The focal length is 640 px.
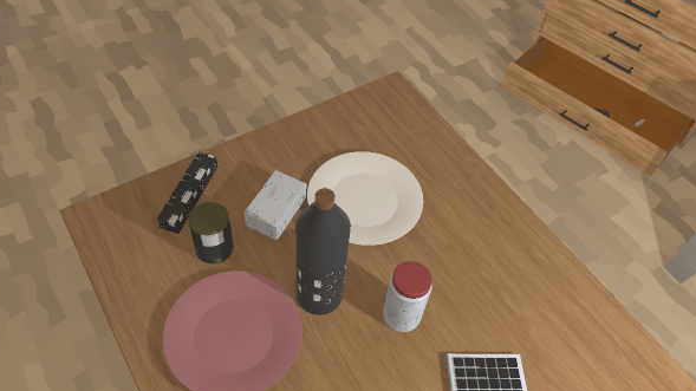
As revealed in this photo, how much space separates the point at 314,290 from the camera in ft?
3.627

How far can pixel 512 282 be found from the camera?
1.249 meters

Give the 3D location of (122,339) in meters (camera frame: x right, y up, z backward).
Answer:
(-0.403, -0.257, -1.127)

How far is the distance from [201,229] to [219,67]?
155.0 cm

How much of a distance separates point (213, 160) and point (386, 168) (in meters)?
0.371

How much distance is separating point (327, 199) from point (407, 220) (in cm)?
38.4

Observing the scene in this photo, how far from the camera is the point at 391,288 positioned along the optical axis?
1.085m

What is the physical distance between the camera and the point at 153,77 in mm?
2508

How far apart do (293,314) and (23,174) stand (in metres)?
1.486

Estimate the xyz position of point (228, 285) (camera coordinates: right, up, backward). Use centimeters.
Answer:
(-22.4, -16.8, -119.2)

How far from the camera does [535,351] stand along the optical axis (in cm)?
116.8

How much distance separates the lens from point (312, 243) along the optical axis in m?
0.994

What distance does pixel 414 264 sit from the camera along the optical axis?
1.094m

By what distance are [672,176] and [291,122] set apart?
1.586 m

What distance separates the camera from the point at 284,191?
4.210 ft

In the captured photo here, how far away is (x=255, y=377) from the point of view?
43.00 inches

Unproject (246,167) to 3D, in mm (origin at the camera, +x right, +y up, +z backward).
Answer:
(-221, 61, -1378)
